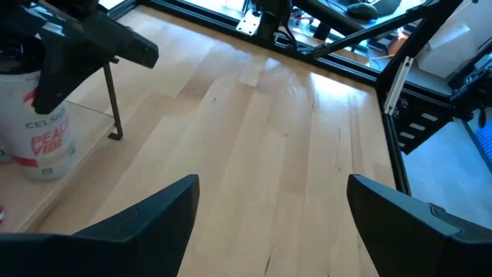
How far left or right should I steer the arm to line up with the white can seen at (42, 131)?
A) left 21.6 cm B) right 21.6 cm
A
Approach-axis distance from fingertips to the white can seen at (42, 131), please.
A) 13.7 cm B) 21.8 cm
A
